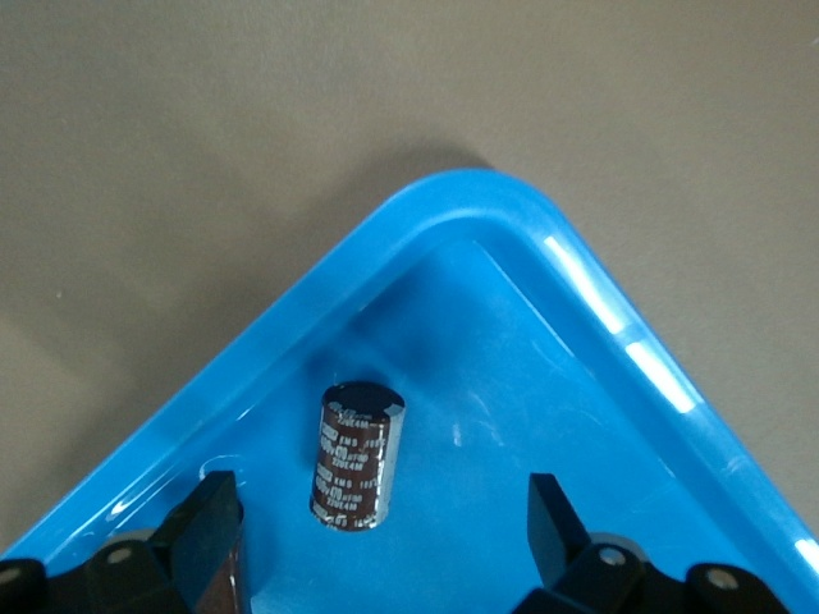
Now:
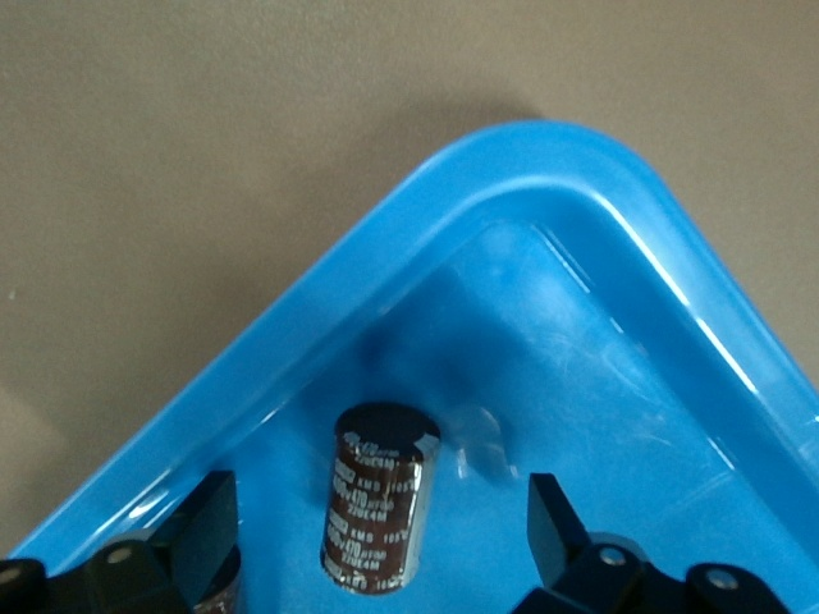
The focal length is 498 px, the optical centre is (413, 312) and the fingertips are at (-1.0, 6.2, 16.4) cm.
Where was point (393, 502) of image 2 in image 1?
[368, 455]
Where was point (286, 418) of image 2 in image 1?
[280, 396]
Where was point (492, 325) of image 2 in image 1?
[447, 320]
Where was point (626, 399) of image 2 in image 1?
[554, 380]
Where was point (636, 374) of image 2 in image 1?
[560, 358]
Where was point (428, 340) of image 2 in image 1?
[396, 332]
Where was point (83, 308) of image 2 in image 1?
[117, 305]
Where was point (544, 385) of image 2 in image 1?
[488, 367]
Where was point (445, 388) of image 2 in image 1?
[409, 370]
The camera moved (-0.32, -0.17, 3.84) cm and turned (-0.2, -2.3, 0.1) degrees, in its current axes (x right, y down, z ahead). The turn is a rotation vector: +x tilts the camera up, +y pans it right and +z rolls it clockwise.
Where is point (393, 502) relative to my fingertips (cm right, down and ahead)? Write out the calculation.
Match in image 1: (368, 455)
Lens distortion: small
Without the rotation = (368, 455) rotated by (0.2, 2.3, -0.1) degrees = (388, 453)
Disparity in y = 453 - 502 = -49 px
Pixels from centre = 453 - 312 = 141 px
Depth = (focal length * move down - pixels from centre * move ahead) / disparity = (498 * (-0.17) - 141 * 3.84) / (-49) = (-84.66 - 541.44) / (-49) = -626.1 / (-49) = 12.8 cm
Right of the camera = (x - centre x) * depth / focal length = (393 - 413) * 12.8 / 498 = -0.5 cm
Down from the camera = (y - centre y) * depth / focal length = (502 - 312) * 12.8 / 498 = 4.9 cm
From the fingertips = (right, down, depth) - fingertips = (-0.5, 4.9, 12.8) - (-1.0, 6.2, 16.4) = (0.5, -1.3, -3.6) cm
Between the fingers? maybe
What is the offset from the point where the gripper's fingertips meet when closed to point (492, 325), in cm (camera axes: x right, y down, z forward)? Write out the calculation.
Match in image 1: (447, 320)
Lens distortion: small
Without the rotation = (447, 320) rotated by (0.2, 2.3, -0.1) degrees = (467, 318)
Disparity in x = 467 - 492 = -25 px
Pixels from centre = 467 - 413 = 54 px
Depth = (focal length * move right - pixels from centre * move ahead) / disparity = (498 * (-0.32) - 54 * 3.84) / (-25) = (-159.36 - 207.36) / (-25) = -366.72 / (-25) = 14.7 cm
Right of the camera = (x - centre x) * depth / focal length = (492 - 413) * 14.7 / 498 = 2.3 cm
Down from the camera = (y - centre y) * depth / focal length = (325 - 312) * 14.7 / 498 = 0.4 cm
From the fingertips = (right, down, depth) - fingertips = (2.3, 0.4, 14.7) - (-1.0, 6.2, 16.4) = (3.3, -5.8, -1.7) cm
Between the fingers? no
